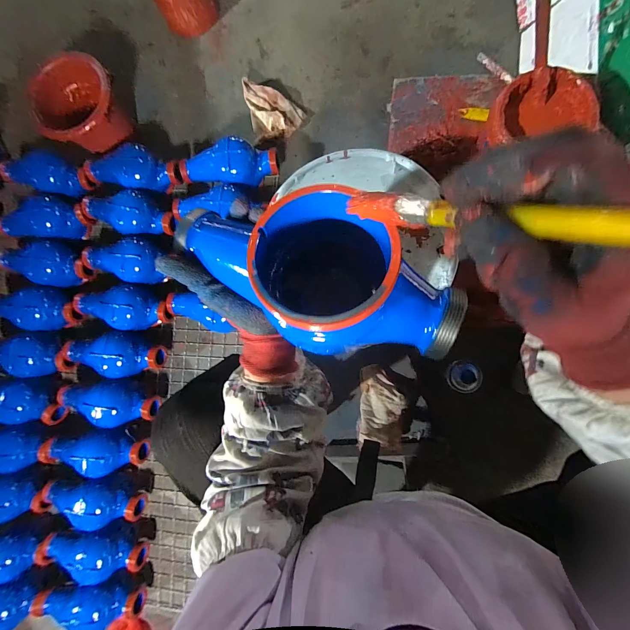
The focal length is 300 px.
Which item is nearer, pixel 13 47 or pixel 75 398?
pixel 75 398

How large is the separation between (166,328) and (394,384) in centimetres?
67.6

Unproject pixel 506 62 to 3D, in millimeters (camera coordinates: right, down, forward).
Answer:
(482, -637, 752)

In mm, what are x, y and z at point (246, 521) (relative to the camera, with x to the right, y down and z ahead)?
(-60, 181, 262)

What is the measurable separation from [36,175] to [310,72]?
79.7cm

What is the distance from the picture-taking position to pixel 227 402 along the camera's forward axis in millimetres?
311

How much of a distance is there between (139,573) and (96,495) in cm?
23.1

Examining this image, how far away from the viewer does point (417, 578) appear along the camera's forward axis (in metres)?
0.230

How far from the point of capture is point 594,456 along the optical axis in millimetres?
231

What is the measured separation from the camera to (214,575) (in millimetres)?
235

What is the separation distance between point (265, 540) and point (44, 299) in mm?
890

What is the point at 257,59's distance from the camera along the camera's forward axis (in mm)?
841

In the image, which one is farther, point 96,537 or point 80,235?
point 80,235

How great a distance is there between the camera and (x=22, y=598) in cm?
74.0

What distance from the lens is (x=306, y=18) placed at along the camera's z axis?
0.820 meters

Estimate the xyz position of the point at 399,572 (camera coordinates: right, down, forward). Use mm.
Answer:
(67, 204, 237)

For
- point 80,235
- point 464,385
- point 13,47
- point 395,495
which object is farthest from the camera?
point 13,47

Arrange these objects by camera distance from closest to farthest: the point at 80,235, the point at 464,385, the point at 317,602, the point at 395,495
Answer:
1. the point at 317,602
2. the point at 395,495
3. the point at 464,385
4. the point at 80,235

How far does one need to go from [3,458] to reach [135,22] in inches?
50.11

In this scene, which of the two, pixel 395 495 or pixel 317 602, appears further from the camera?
pixel 395 495

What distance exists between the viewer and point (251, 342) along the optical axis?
0.977 feet

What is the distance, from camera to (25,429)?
2.606ft

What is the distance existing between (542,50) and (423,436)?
74.4 cm
